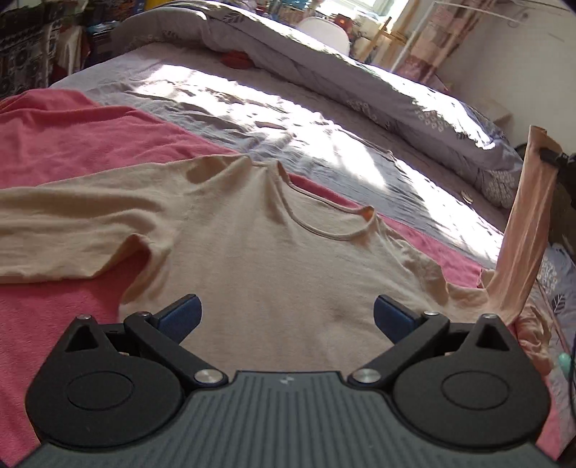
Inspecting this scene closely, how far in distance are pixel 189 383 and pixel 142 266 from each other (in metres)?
0.153

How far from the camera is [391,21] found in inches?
61.02

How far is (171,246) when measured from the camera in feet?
0.686

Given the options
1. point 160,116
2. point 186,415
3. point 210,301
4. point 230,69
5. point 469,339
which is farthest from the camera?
point 230,69

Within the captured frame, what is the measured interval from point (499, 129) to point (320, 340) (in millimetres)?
1536

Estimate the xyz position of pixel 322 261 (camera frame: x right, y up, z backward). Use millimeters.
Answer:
(36, -28, -286)

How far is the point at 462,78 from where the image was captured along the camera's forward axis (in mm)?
1678

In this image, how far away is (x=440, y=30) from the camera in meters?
1.354

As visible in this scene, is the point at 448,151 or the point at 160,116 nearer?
the point at 160,116

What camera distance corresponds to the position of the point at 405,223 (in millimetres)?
467

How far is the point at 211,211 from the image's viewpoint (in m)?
0.261

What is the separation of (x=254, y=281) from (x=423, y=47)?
86.32 inches

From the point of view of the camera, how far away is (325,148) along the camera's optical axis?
20.41 inches

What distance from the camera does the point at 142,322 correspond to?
0.270 ft

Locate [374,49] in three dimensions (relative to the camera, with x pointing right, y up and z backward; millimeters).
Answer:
(695, 1512, -1728)

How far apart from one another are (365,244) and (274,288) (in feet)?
0.526

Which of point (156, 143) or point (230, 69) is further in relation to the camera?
point (230, 69)

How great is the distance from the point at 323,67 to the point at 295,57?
0.305ft

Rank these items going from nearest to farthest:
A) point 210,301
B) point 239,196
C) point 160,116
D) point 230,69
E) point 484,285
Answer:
point 210,301
point 239,196
point 160,116
point 484,285
point 230,69

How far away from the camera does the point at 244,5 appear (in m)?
1.619

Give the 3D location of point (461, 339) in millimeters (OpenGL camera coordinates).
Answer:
(62, -38, -78)

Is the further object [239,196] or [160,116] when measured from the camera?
[160,116]

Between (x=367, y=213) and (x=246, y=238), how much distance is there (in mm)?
213
